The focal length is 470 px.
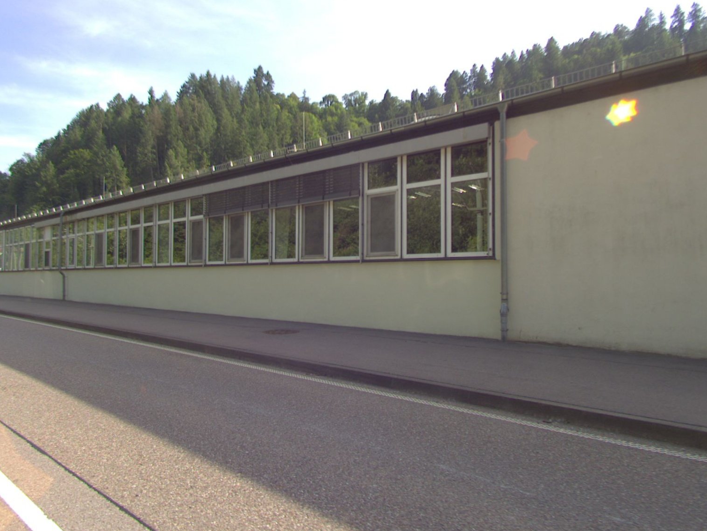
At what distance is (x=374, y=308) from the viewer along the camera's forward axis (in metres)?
10.2

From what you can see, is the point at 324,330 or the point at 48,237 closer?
the point at 324,330

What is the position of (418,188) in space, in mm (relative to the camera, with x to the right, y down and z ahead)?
(1325, -1550, 9756)

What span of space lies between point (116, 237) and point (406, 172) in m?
13.0

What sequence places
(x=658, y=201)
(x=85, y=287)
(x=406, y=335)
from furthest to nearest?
(x=85, y=287) → (x=406, y=335) → (x=658, y=201)

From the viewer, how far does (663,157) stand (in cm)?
713

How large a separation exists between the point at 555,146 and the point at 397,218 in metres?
3.19

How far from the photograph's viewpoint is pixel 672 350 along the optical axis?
22.9 ft

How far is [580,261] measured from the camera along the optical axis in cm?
775

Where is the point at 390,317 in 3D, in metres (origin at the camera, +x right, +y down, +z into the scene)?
(0.78, 1.08, 9.94)

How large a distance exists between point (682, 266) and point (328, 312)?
672cm

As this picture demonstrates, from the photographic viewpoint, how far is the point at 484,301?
8707 mm

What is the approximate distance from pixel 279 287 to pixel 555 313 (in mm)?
6657

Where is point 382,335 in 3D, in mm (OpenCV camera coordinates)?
(574, 1352, 9310)

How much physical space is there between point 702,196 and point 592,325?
7.49ft

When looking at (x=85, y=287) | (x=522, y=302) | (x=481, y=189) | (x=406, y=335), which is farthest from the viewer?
(x=85, y=287)

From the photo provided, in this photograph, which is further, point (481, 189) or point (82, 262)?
point (82, 262)

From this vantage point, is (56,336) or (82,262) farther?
(82,262)

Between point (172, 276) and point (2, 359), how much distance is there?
762 cm

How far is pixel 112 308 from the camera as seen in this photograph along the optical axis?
16.9m

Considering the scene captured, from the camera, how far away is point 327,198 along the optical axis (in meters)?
10.9

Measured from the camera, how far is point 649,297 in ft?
23.6

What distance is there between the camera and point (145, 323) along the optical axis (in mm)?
11867
